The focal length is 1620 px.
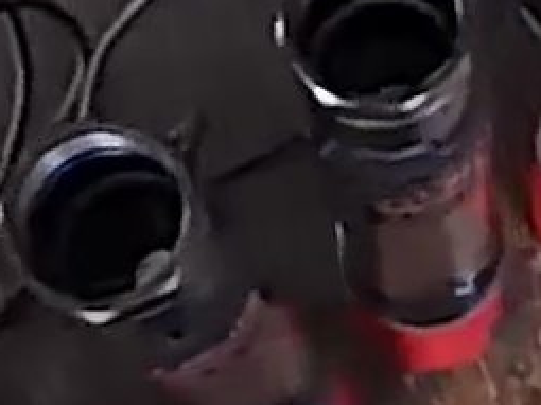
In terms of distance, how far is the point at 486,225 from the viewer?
70.7 centimetres

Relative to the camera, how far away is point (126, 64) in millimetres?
909

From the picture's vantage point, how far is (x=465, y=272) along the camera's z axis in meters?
0.70

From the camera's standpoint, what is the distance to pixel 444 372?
0.86 m

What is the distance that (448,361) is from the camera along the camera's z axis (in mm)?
863

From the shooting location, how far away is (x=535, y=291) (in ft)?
2.86

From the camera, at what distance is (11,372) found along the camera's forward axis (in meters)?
0.78
